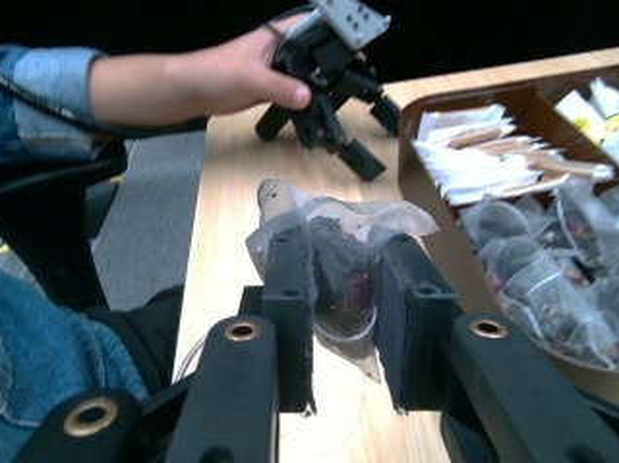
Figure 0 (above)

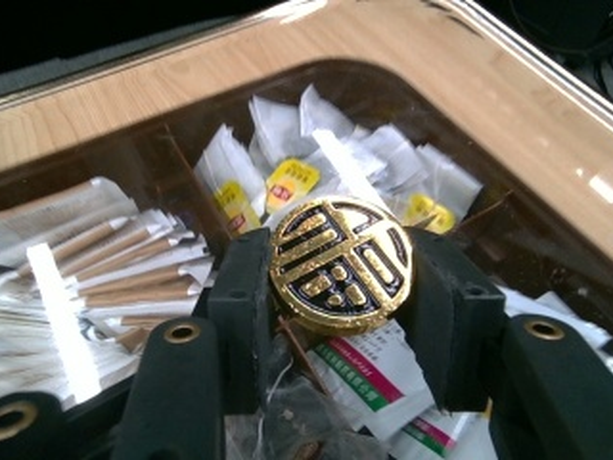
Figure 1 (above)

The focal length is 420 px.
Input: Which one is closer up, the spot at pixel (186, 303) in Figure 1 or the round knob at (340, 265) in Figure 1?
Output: round knob at (340, 265) in Figure 1
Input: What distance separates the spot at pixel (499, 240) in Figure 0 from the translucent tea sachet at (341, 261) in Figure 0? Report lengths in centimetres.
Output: 16.7
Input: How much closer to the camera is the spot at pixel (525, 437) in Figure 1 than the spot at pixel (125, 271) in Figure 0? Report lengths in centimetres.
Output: 114.3
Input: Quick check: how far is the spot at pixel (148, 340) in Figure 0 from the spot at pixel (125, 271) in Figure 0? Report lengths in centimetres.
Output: 95.2
